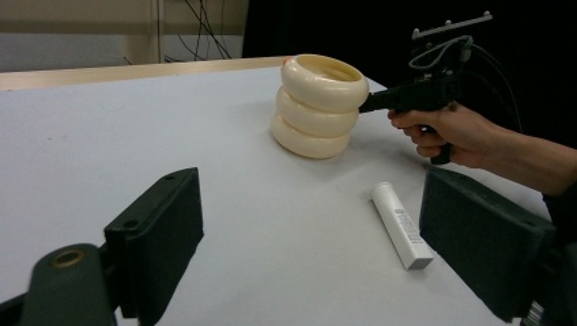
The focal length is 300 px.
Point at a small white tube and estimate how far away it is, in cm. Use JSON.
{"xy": [411, 247], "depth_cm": 25.2}
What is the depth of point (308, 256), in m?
0.248
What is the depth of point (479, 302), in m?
0.250
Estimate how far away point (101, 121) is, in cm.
33.0
